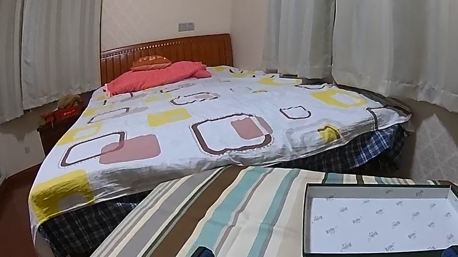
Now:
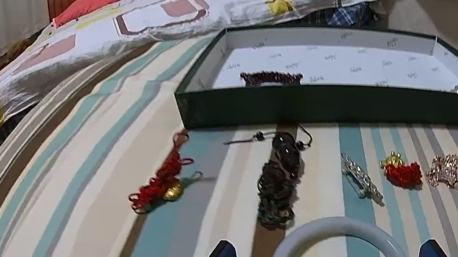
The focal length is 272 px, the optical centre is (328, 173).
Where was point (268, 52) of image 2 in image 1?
[338, 205]
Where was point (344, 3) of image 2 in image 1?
[380, 126]
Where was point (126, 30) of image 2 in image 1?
[207, 147]
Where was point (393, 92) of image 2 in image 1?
[418, 253]
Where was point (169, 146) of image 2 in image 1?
out of view
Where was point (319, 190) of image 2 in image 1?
out of view
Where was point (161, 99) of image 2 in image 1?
[276, 242]
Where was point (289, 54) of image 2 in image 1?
[352, 208]
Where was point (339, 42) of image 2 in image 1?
[384, 195]
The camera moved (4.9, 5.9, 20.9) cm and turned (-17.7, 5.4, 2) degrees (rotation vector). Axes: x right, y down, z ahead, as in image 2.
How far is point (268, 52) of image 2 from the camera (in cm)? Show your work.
Match in image 1: (338, 205)
Lens distortion: too large to triangulate
Estimated depth ≈ 33.8 cm
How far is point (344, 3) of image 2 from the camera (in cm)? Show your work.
Match in image 1: (380, 126)
Lens distortion: too large to triangulate
Estimated depth ≈ 80.2 cm
